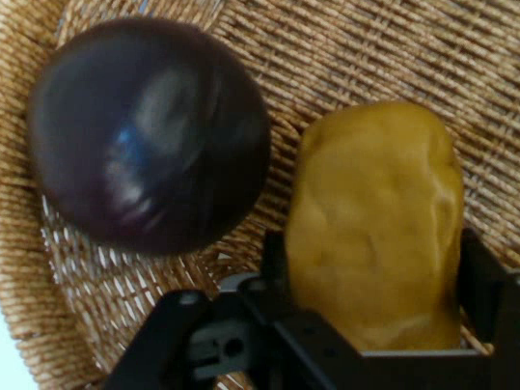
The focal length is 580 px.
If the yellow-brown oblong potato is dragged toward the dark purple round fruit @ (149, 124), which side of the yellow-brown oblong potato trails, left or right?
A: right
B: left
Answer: A: right
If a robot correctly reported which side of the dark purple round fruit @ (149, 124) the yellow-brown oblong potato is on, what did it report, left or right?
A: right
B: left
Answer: A: right
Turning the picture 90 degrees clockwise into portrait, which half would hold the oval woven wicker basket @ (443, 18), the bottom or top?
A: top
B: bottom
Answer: B: bottom
